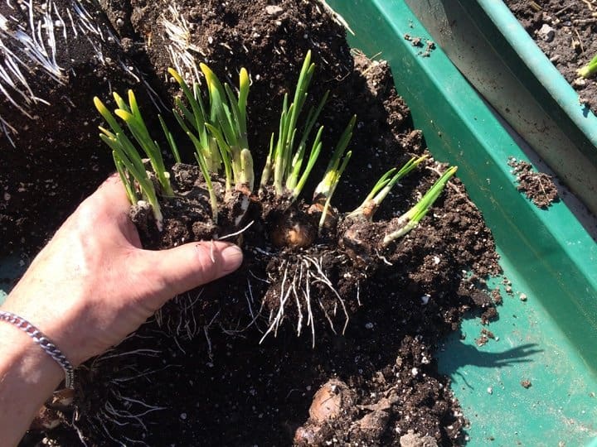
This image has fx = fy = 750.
Query: Depth to the soil crumb @ <534, 184>, please. Answer in cm. Return JSON.
Result: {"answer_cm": 51}
Query: From the camera, how far is the point at <273, 170>? Answer in cm. Return JSON.
Result: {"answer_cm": 46}
Query: camera to the point at <519, 373> distance pls
Answer in cm. Return JSON.
Result: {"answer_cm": 52}
Query: Estimate the camera's range to the point at <35, 223>. Answer in cm. Return JSON.
Result: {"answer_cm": 50}
Query: Give the depth of the point at <407, 33> relative to the camera. Answer in cm. Return JSON.
Result: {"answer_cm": 55}
Query: I want to know how far the point at <273, 170> is from the soil crumb @ <534, 184>. Answer in cm. Return JSON.
Result: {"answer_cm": 18}
